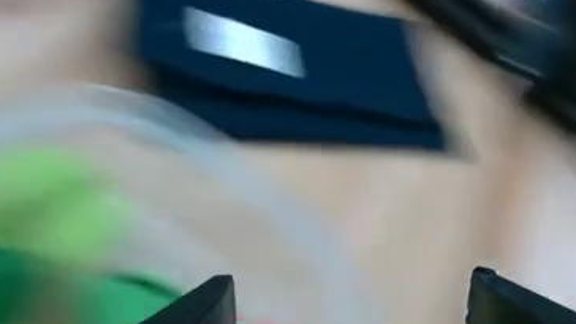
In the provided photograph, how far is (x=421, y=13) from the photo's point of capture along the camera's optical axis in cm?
47.9

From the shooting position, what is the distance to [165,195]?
246 millimetres

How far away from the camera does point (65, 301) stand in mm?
159

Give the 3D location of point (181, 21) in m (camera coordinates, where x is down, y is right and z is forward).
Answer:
(-0.080, -0.061, 0.303)

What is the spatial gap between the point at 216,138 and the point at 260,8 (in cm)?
11.8

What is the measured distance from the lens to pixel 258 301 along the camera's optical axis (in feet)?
0.76

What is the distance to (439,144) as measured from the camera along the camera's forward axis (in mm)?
361

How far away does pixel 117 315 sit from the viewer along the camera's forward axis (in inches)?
6.29

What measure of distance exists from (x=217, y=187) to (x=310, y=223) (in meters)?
0.05

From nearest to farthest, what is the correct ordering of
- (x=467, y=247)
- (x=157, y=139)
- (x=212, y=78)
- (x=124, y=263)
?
(x=124, y=263) < (x=157, y=139) < (x=212, y=78) < (x=467, y=247)

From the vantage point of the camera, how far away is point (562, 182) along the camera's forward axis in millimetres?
404

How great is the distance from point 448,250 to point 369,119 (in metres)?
0.10

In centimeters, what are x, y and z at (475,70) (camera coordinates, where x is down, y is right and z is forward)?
(-8.1, 16.6, 45.7)

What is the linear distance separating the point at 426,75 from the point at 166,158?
0.731 ft

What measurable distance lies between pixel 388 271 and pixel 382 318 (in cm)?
3.0

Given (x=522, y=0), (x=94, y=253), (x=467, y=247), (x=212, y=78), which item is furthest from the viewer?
(x=522, y=0)

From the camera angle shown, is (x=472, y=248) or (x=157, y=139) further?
(x=472, y=248)

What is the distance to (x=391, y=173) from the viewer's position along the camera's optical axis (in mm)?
326

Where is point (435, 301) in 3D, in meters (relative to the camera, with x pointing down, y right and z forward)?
(0.077, 0.082, 0.276)

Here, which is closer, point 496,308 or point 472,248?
point 496,308

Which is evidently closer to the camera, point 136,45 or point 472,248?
point 136,45

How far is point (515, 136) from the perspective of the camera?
1.364 ft

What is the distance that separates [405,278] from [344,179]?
2.69 inches
